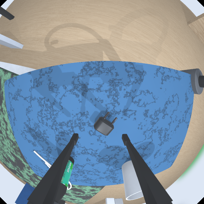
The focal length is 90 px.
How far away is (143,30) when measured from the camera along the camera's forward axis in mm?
775

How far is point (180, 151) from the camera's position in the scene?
1.18 meters

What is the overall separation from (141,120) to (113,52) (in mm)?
869

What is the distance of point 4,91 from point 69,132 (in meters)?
0.26

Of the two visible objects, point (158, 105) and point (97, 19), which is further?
point (97, 19)

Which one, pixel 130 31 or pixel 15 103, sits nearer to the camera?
pixel 15 103

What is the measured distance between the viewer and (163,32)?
77.3cm

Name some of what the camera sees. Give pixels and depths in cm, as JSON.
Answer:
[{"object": "charger", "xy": [104, 125], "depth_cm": 15.0}, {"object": "cup", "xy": [131, 182], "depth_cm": 12.5}]

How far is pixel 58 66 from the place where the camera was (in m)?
0.15

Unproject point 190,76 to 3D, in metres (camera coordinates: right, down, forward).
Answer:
(0.283, -0.082, 0.165)

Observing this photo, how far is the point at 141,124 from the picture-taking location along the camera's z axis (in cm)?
17.9

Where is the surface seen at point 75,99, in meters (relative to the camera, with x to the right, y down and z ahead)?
(-0.051, -0.005, 0.163)

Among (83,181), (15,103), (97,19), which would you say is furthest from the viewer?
(97,19)

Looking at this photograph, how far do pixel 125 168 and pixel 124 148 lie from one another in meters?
0.06

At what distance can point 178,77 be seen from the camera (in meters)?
0.16

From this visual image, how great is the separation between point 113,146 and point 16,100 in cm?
28.6

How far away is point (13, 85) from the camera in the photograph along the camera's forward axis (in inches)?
5.81

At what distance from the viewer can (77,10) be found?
2.233 ft
